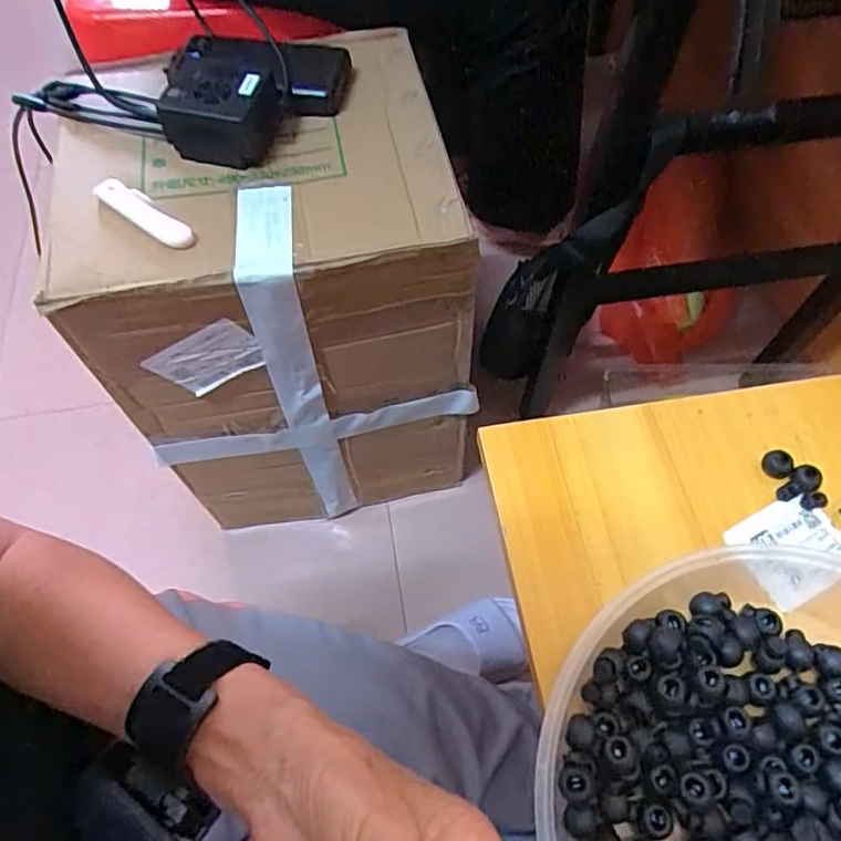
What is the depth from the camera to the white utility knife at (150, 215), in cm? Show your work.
Opposite edges: (100, 182), (192, 246)
Actual size across the line of sight ≈ 8.7 cm
Apparent size = sqrt((192 - 100)^2 + (246 - 182)^2) = 112 px
Focal length ≈ 630 px
Distance = focal length * actual size / apparent size = 630 * 8.7 / 112 = 48.9 cm
